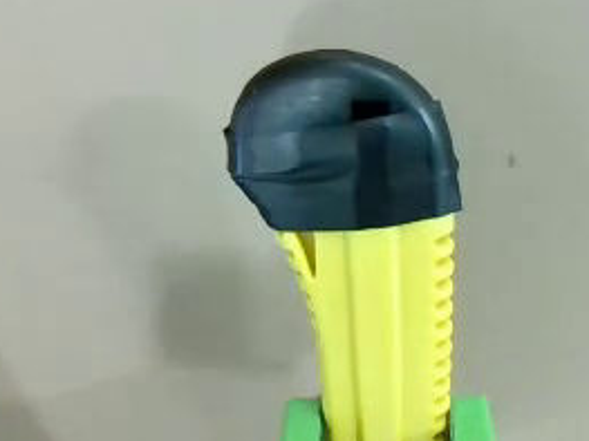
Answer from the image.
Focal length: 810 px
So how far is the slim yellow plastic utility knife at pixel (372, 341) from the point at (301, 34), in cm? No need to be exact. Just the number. 7
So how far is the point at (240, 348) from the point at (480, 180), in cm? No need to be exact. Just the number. 7
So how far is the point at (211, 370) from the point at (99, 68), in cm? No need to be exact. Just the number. 8
